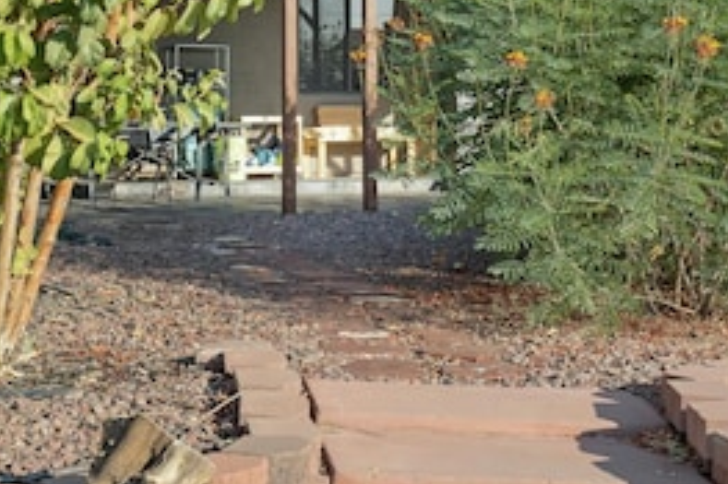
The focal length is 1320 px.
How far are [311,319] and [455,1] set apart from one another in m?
1.75

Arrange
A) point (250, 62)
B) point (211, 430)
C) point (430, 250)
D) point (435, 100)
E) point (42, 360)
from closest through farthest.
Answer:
point (211, 430) → point (42, 360) → point (435, 100) → point (430, 250) → point (250, 62)

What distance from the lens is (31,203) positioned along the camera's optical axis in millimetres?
4387

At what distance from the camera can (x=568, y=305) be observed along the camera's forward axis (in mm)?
5439

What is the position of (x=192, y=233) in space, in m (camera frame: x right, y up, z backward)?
(-1.13, 0.05, -8.67)

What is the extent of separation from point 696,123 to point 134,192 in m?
7.53

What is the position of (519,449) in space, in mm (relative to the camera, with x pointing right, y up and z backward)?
(440, -600, -4012)

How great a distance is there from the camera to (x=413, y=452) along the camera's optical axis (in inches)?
152

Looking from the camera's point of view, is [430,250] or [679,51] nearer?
[679,51]

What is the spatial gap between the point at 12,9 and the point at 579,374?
228cm

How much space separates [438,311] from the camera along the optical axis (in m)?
5.82

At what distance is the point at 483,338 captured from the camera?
526 cm

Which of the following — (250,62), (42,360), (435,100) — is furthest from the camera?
(250,62)

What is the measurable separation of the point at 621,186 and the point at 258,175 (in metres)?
8.72

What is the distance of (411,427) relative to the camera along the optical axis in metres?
4.06

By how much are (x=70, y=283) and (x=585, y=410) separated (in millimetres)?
2880

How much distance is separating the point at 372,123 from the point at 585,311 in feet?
15.8

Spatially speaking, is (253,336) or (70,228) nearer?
(253,336)

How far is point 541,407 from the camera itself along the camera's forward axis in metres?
4.21

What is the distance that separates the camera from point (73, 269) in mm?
6737

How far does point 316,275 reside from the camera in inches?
267

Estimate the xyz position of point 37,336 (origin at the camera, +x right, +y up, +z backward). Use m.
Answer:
(-1.24, -0.36, -4.97)

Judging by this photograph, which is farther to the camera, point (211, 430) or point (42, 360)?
point (42, 360)
